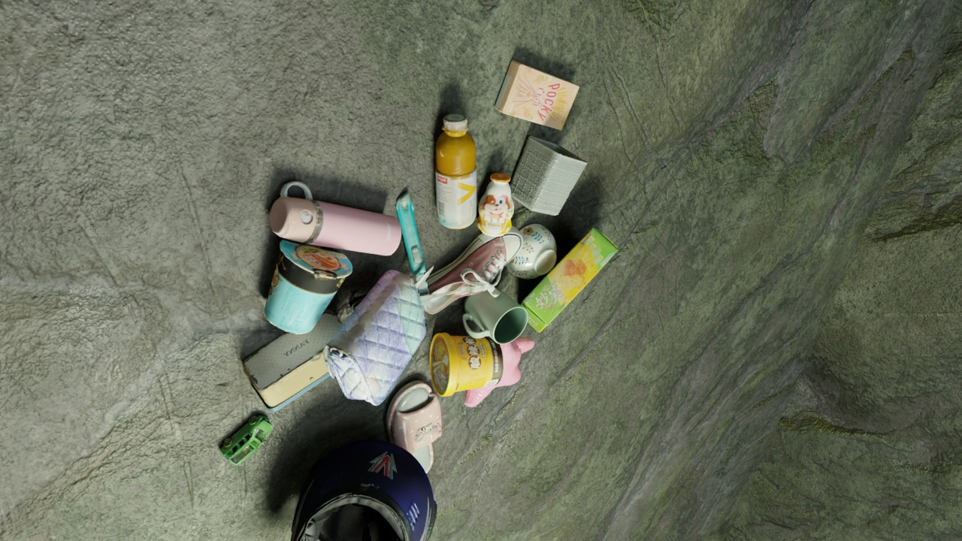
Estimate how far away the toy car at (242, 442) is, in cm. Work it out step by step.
Opposite edges: (225, 457), (269, 418)
Real size parallel to the image plane ≈ 9.7 cm
Size in the image = √((269 - 225)² + (457 - 418)²) = 59 px
Focal length ≈ 690 px
Depth = focal length · real size / size in the image = 690 · 9.7 / 59 = 113.4 cm
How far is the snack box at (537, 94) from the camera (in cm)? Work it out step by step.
Opposite edges: (502, 84), (570, 111)
Real size parallel to the image plane ≈ 12.4 cm
Size in the image = √((570 - 502)² + (111 - 84)²) = 73 px
Depth = focal length · real size / size in the image = 690 · 12.4 / 73 = 117.2 cm
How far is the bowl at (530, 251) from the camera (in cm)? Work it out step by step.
Opposite edges: (531, 223), (531, 279)
Real size parallel to the image plane ≈ 10.9 cm
Size in the image = 279 - 223 = 56 px
Depth = focal length · real size / size in the image = 690 · 10.9 / 56 = 134.3 cm
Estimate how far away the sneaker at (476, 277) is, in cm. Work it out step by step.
Opposite edges: (416, 284), (515, 254)
Real size parallel to the image plane ≈ 18.8 cm
Size in the image = √((515 - 416)² + (284 - 254)²) = 103 px
Depth = focal length · real size / size in the image = 690 · 18.8 / 103 = 125.9 cm
